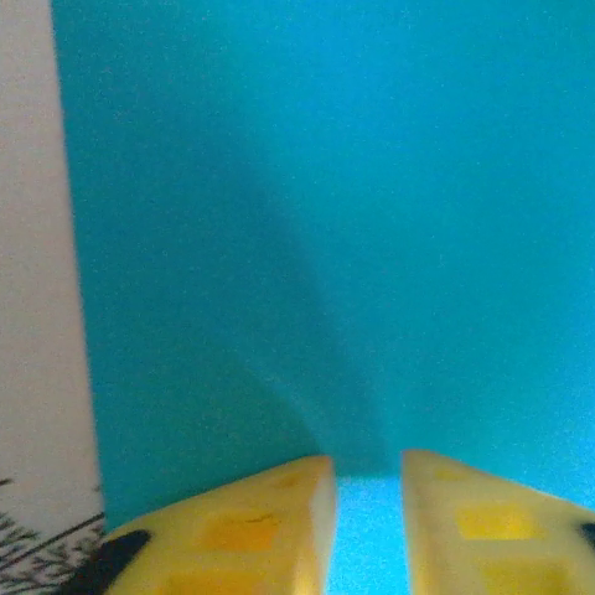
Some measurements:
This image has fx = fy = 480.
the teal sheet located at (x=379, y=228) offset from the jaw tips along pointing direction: 10 mm
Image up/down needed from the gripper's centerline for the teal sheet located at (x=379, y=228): up
